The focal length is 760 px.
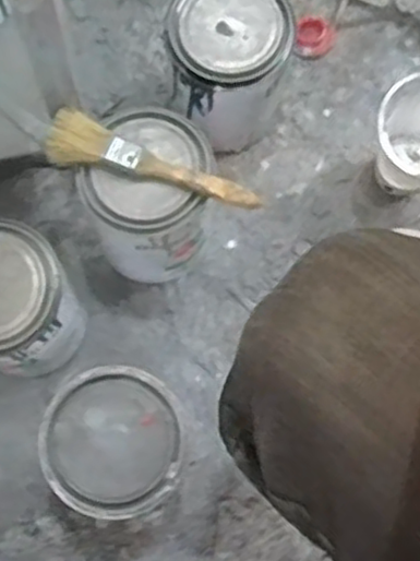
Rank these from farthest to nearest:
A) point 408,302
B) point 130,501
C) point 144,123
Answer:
point 144,123
point 130,501
point 408,302

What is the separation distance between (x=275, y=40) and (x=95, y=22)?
23.8cm

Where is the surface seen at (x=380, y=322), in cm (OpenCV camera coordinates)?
(7.6, 1.9, 34.3)

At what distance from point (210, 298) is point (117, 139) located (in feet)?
0.628

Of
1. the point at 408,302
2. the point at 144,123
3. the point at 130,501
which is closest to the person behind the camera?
the point at 408,302

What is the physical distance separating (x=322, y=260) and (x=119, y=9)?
50.8 centimetres

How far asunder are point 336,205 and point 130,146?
238 millimetres

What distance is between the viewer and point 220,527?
0.670 meters

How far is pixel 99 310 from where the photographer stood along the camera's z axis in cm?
70.6

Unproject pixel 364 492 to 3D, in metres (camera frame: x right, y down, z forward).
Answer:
(0.069, 0.095, 0.340)

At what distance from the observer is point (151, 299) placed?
2.341 ft

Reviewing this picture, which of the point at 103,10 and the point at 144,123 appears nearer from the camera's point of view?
the point at 144,123

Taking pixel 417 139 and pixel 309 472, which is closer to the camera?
pixel 309 472

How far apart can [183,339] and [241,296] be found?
0.222 feet

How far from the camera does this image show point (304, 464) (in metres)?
0.359

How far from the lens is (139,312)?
0.710m

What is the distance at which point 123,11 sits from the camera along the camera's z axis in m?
0.784

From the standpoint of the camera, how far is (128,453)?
0.553 m

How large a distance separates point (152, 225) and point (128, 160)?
5.2cm

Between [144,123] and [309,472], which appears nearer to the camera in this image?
[309,472]

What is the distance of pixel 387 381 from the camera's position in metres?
0.336

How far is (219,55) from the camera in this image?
620 millimetres

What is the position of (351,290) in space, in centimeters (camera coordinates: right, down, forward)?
(6.5, 0.5, 35.5)
